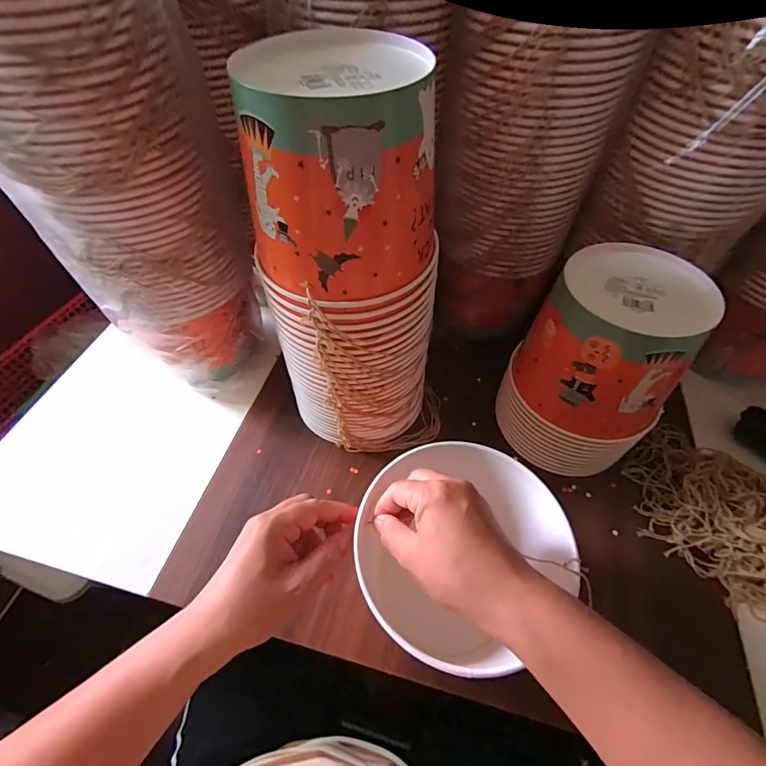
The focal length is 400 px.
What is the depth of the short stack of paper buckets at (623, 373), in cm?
42.8
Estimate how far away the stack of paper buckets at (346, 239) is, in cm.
38.8
